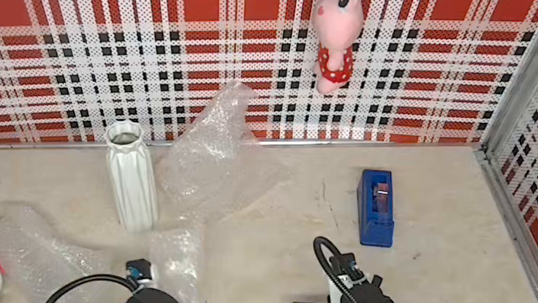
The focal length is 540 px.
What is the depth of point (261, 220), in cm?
111.3
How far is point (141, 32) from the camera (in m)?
1.059
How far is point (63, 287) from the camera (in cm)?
73.6
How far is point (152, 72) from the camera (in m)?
1.137
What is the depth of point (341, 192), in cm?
115.9
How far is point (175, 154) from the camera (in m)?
1.193
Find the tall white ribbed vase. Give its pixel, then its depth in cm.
(132, 167), 94.4 cm
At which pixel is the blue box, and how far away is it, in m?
(376, 225), 1.023 m
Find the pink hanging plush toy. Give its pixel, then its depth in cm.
(338, 9), 91.1 cm
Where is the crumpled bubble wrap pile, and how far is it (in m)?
(212, 171), 1.184 m
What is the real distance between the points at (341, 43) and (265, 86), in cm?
25.0
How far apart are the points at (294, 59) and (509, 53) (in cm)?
43.4
